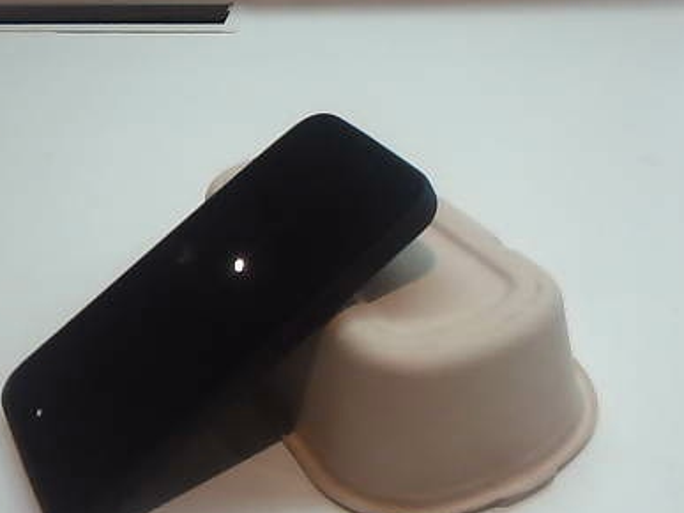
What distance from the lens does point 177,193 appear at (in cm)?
42.5

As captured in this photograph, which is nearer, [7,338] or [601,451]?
[601,451]

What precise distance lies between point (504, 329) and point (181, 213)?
0.698 ft

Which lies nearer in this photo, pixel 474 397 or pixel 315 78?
pixel 474 397

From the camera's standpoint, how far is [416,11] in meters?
0.652

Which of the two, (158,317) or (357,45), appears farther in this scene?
(357,45)

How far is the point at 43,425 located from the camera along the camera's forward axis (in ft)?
0.861

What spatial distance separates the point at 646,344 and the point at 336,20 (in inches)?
16.08

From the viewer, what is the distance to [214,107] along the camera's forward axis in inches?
20.23

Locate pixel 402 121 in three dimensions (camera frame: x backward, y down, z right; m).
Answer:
(-0.491, -0.083, 0.037)

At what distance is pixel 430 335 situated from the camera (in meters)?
0.247

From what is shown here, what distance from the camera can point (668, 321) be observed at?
0.333 meters

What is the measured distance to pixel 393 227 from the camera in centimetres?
25.8

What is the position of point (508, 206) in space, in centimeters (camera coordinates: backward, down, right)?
(-40.8, -2.5, 8.4)

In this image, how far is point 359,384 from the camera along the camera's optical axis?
0.247m

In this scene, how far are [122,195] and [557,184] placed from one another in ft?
0.756

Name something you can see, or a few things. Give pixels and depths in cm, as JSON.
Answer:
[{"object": "upturned tray", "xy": [453, 367], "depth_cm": 24.3}]

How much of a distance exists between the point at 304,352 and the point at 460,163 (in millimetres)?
214
